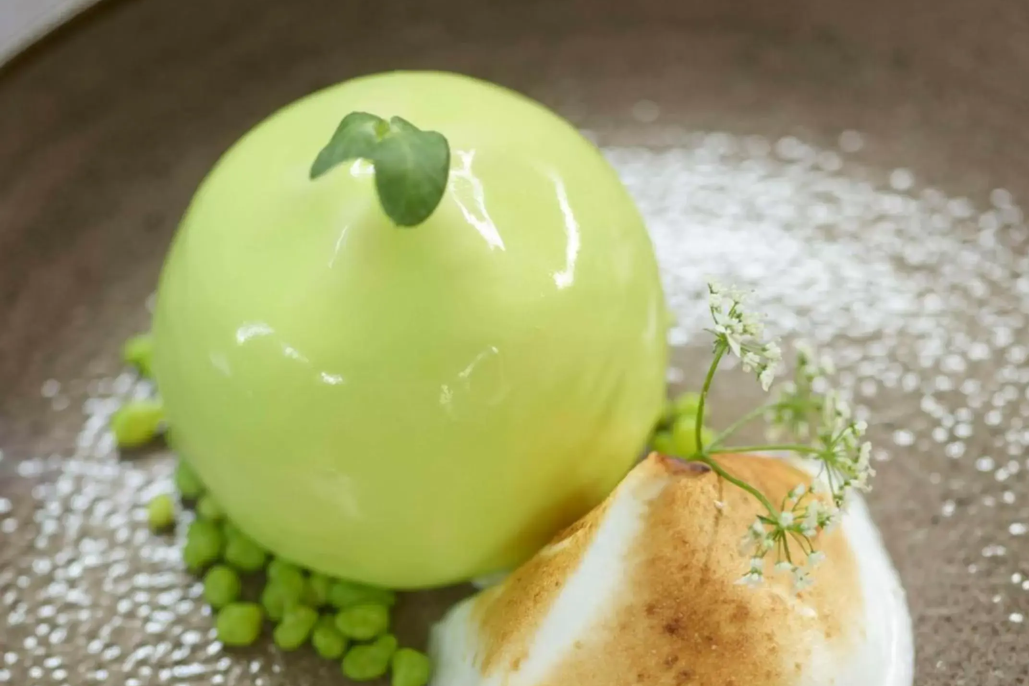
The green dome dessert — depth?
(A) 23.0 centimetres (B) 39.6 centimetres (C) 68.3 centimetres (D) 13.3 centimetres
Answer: (A)
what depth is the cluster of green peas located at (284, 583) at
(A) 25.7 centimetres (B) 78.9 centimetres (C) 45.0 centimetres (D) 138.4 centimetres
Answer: (A)
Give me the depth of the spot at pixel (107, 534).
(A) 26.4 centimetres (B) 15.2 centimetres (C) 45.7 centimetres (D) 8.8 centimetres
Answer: (A)
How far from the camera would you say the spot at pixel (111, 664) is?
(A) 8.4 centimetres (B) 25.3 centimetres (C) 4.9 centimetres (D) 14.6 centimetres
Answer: (B)
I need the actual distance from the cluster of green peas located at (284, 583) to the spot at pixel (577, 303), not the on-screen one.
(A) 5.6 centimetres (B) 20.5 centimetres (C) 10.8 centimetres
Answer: (A)
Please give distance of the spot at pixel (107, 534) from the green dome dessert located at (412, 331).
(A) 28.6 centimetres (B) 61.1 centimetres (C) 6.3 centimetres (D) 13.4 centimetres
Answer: (C)
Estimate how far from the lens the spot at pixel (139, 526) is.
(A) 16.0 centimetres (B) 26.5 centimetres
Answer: (B)
